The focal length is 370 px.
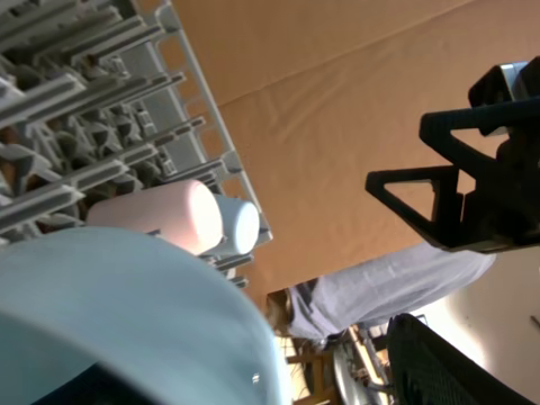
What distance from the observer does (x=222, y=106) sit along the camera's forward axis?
0.660m

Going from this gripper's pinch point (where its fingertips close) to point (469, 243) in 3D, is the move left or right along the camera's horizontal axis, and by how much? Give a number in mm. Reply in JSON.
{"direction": "right", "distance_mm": 131}

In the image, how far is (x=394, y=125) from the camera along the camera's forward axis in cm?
65.4

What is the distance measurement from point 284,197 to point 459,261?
656 mm

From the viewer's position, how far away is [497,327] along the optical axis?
314.6 centimetres

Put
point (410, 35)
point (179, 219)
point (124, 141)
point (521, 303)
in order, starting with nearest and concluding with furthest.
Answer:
1. point (179, 219)
2. point (124, 141)
3. point (410, 35)
4. point (521, 303)

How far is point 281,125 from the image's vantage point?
0.667 meters

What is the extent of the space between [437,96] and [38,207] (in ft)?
2.054

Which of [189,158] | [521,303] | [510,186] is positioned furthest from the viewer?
[521,303]

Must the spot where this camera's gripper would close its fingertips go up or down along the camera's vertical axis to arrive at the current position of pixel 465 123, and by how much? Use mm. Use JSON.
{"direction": "up", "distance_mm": 74}

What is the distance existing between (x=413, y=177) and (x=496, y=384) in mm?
235

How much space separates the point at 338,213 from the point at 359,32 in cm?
32.9

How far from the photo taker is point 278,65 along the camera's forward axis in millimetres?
631

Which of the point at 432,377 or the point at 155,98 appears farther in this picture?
the point at 155,98

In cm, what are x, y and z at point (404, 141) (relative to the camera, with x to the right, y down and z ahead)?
(24.9, -11.4, 66.4)

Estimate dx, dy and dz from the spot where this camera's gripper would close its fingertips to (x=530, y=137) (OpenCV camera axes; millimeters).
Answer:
(129, -67, 84)

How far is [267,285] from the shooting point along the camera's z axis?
787 millimetres

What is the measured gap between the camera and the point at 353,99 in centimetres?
64.3

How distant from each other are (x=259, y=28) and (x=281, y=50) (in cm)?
5.0

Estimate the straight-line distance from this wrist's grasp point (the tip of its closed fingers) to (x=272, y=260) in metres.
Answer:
0.678

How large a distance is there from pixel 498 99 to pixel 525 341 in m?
3.882

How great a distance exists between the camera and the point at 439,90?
0.629 meters

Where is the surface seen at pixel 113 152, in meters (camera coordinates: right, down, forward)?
(-0.156, -0.050, 0.372)

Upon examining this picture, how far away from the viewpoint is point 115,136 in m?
0.376

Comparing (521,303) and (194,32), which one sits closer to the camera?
(194,32)

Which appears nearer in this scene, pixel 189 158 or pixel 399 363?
pixel 399 363

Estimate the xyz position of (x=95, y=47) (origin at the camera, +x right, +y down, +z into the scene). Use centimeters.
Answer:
(-17.0, -15.0, 36.3)
